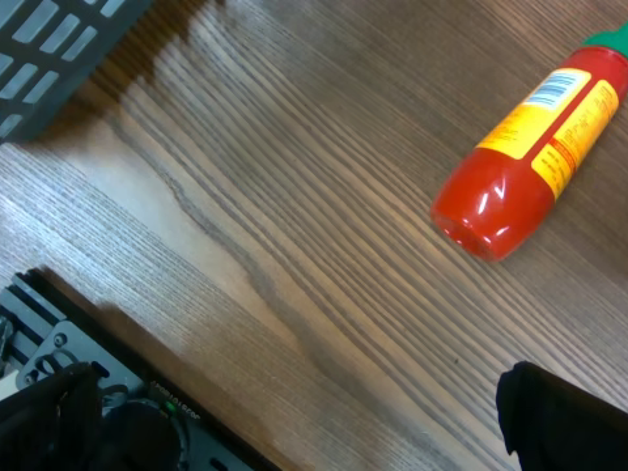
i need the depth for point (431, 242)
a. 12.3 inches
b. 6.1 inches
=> a. 12.3 inches
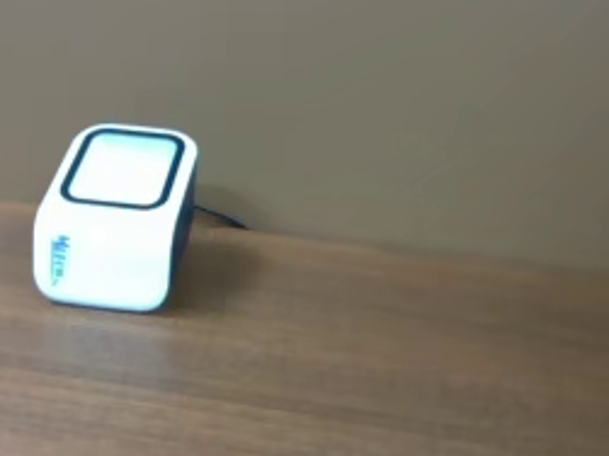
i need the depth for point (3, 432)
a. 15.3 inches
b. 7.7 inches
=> a. 15.3 inches
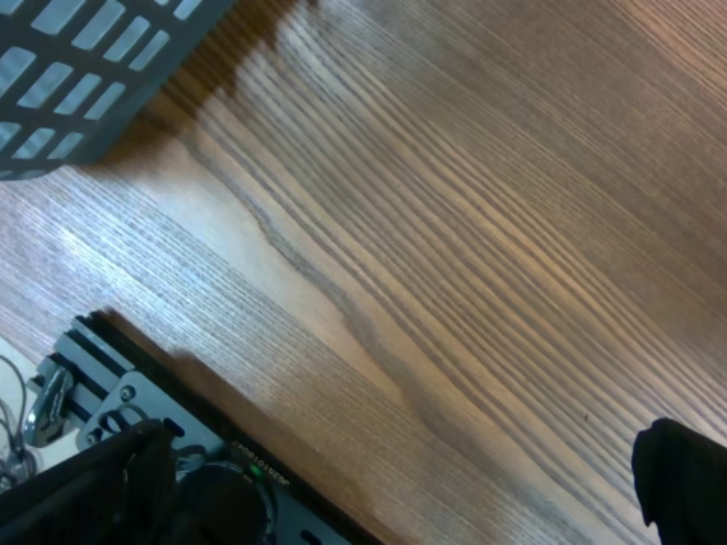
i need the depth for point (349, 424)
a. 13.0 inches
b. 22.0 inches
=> a. 13.0 inches
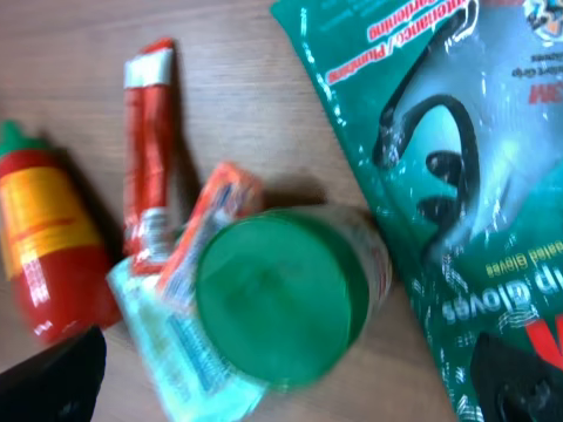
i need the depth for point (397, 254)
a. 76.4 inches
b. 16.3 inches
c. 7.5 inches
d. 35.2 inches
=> c. 7.5 inches
